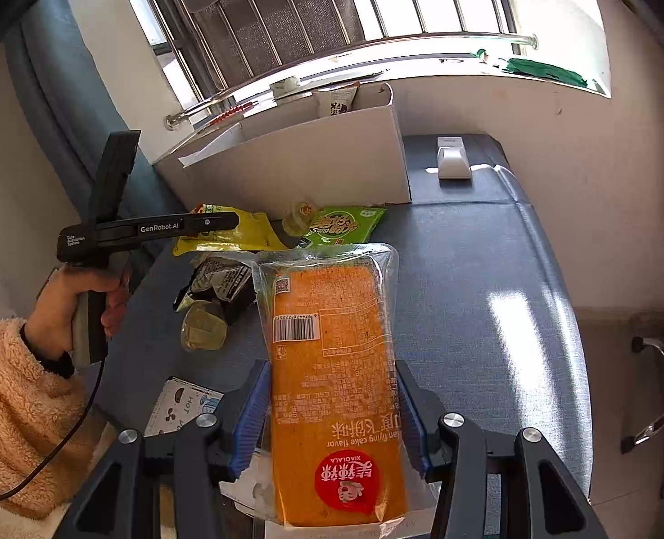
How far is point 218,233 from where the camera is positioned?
26.2cm

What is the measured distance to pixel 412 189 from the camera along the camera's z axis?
13.03 inches

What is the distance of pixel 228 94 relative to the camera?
0.897 meters

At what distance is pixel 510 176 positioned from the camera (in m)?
0.302

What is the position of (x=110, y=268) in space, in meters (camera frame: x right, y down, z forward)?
(-0.185, -0.006, 0.178)

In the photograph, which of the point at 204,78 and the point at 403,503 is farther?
the point at 204,78

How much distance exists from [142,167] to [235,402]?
0.810 meters

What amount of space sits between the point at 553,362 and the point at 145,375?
0.380 meters

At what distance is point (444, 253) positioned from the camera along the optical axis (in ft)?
0.788

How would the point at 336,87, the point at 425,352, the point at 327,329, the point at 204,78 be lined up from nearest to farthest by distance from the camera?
the point at 327,329
the point at 425,352
the point at 336,87
the point at 204,78

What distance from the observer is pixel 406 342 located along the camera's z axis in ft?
0.625

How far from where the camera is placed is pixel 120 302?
0.194 m

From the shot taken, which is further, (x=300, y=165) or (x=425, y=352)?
(x=300, y=165)

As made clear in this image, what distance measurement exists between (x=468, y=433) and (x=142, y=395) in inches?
11.83

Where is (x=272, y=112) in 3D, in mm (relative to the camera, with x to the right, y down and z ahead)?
(-106, -290, 441)

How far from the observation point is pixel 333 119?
253 millimetres

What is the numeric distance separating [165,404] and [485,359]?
10.46 inches

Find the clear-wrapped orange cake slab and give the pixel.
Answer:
(333, 368)
